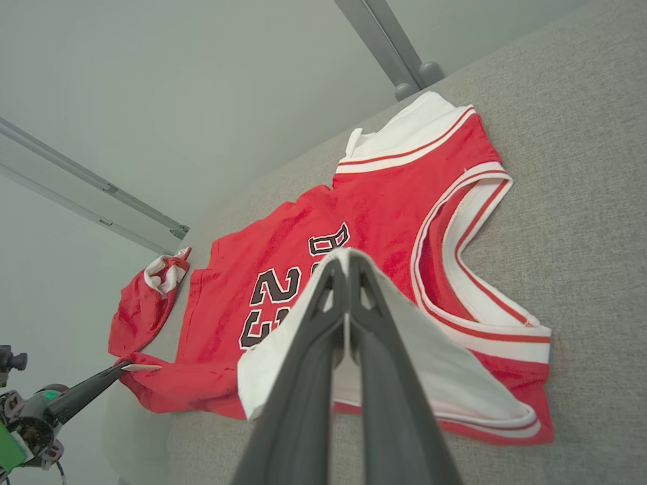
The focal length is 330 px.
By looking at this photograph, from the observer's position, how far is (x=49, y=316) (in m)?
0.930

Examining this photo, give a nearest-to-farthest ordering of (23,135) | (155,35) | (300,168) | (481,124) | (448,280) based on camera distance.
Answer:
1. (448,280)
2. (481,124)
3. (300,168)
4. (155,35)
5. (23,135)

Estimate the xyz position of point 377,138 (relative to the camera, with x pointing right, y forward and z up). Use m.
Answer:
(0.060, 0.362, 0.114)

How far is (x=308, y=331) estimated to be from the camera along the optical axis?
77 millimetres

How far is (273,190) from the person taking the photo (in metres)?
0.515

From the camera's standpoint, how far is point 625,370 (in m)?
0.148

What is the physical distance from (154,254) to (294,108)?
0.758 meters

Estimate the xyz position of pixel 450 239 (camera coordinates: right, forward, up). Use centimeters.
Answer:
(8.8, 22.8, 0.2)

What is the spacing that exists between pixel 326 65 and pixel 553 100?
524mm

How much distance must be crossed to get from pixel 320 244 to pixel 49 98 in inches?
37.63

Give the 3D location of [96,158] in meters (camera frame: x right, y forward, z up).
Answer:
(-0.696, 1.026, 0.257)

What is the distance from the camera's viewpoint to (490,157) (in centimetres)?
23.9

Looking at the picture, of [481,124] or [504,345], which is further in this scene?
[481,124]

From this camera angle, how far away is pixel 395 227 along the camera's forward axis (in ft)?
0.907

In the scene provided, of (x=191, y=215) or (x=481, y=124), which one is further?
(x=191, y=215)

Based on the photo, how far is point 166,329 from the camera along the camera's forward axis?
0.530m

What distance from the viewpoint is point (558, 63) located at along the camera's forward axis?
26.3cm

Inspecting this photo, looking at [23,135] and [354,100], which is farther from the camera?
[23,135]

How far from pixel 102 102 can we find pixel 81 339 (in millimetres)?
662

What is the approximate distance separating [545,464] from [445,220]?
0.148 m

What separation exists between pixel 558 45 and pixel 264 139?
690 millimetres

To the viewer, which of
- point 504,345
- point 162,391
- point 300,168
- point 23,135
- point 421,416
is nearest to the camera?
point 421,416

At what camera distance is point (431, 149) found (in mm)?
294
